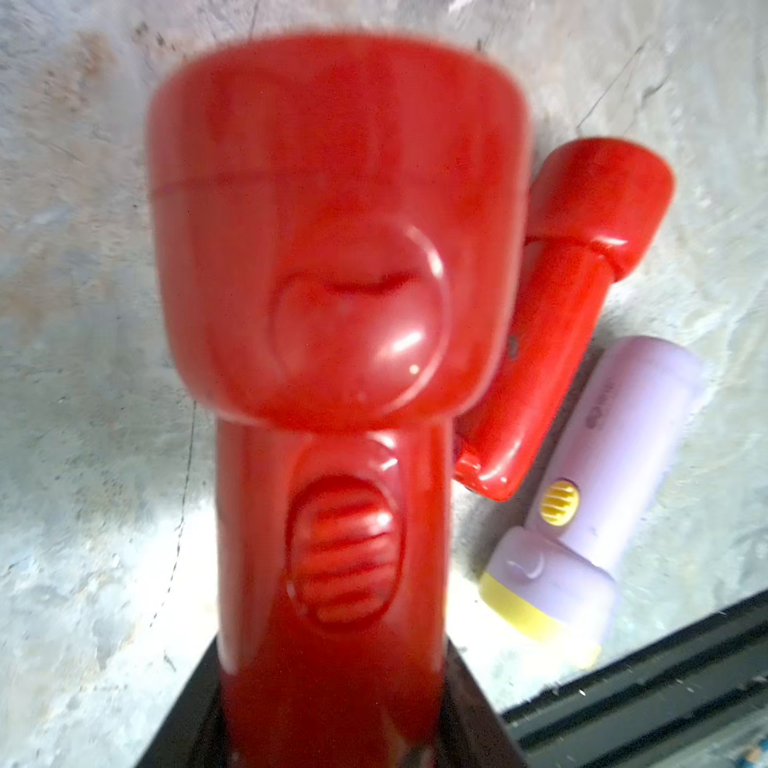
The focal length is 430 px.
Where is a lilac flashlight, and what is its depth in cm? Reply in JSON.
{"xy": [548, 585], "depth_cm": 16.0}
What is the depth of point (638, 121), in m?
0.191
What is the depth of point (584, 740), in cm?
21.6
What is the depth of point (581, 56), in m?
0.182
